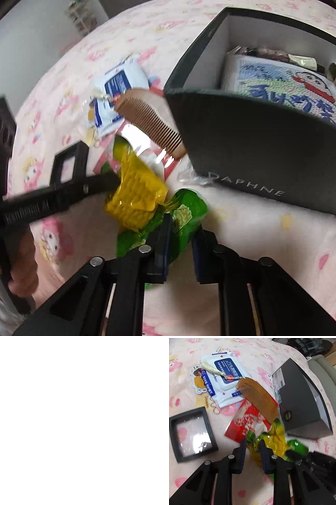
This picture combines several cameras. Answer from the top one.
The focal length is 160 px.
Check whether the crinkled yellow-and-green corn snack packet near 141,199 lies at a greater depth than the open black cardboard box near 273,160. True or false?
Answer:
True.
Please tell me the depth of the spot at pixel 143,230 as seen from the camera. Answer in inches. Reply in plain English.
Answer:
Measured from the camera, the spot at pixel 143,230 is 5.1 inches away.
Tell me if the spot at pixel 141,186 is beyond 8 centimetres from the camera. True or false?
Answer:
True.
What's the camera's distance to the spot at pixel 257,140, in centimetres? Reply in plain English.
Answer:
Measured from the camera, the spot at pixel 257,140 is 6.6 centimetres away.
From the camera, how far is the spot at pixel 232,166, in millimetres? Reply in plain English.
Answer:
The camera sees the spot at pixel 232,166 at a depth of 103 millimetres.
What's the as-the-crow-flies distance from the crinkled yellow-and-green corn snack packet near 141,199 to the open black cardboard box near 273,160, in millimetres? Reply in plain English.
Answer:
A straight line from the crinkled yellow-and-green corn snack packet near 141,199 to the open black cardboard box near 273,160 would be 101 millimetres long.
